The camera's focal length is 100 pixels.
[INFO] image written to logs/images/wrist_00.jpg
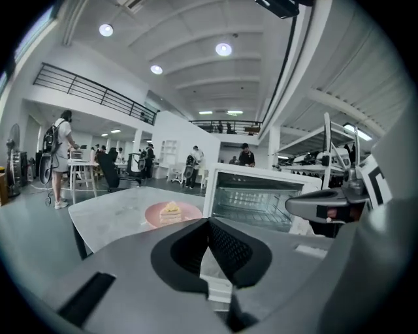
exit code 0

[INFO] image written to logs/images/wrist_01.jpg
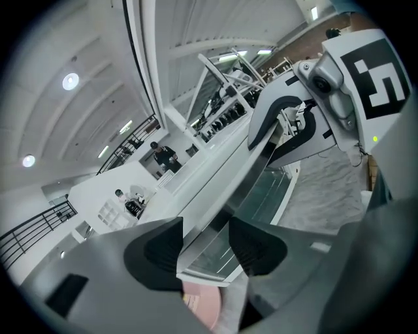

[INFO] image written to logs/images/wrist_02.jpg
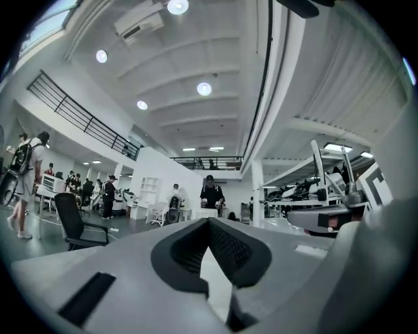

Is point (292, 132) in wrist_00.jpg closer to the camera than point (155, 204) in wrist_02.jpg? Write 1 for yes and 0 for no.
1

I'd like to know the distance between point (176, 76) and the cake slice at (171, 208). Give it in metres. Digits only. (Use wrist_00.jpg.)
6.65

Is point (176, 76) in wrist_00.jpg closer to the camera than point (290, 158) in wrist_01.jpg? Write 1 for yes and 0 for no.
0

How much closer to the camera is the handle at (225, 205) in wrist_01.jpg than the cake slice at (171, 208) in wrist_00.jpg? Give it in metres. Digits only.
0.29

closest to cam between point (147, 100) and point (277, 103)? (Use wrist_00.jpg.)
point (277, 103)

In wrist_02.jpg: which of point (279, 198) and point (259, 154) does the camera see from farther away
point (259, 154)

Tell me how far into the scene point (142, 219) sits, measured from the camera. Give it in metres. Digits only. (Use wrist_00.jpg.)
0.36

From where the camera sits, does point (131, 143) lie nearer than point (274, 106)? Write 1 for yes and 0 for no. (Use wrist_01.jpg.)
0

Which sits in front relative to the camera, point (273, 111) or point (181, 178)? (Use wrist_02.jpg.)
point (273, 111)

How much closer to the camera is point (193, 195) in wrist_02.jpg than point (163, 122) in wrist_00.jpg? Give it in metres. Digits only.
0.88

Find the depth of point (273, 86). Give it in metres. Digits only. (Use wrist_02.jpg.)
1.07

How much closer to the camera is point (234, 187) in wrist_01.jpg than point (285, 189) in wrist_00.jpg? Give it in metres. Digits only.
0.20

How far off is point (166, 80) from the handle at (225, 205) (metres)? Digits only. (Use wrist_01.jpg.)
2.59

